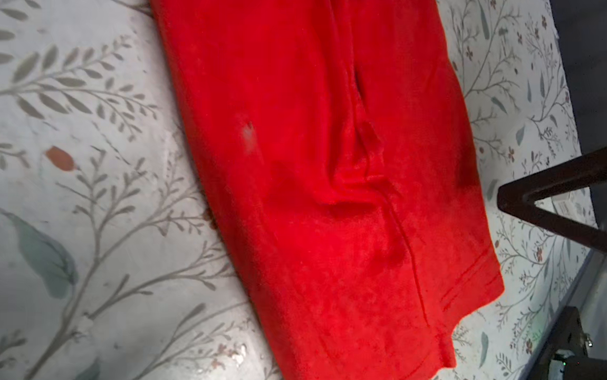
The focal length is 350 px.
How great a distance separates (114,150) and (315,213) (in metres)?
0.097

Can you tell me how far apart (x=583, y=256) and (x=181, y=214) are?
537 millimetres

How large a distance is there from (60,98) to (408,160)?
7.60 inches

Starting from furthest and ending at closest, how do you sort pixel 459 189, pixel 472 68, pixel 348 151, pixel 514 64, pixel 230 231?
pixel 514 64, pixel 472 68, pixel 459 189, pixel 348 151, pixel 230 231

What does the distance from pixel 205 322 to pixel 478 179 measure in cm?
24.2

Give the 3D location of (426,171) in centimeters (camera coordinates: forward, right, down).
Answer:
(25.2, 8.0, -1.0)

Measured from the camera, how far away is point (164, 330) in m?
0.129

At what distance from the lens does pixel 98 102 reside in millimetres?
129

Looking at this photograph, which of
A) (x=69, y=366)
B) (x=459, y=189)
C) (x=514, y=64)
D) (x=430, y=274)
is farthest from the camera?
(x=514, y=64)

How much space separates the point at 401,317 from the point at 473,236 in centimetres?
11.0

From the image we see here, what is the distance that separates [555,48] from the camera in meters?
0.516

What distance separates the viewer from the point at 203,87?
14.7 centimetres

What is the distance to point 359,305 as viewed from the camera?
190 millimetres

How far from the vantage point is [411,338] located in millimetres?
207

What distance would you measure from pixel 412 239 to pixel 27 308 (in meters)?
0.195

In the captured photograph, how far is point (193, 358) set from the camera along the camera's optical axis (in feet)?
0.441

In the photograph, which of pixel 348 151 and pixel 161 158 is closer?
pixel 161 158

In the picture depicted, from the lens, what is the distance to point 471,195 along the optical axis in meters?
0.288

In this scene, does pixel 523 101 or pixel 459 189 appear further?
pixel 523 101

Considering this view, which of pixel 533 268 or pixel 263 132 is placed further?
pixel 533 268

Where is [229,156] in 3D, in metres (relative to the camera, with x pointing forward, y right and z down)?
(0.147, -0.031, -0.012)

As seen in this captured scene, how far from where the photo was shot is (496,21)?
398mm

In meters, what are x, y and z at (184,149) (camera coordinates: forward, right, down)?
(0.150, -0.051, -0.016)
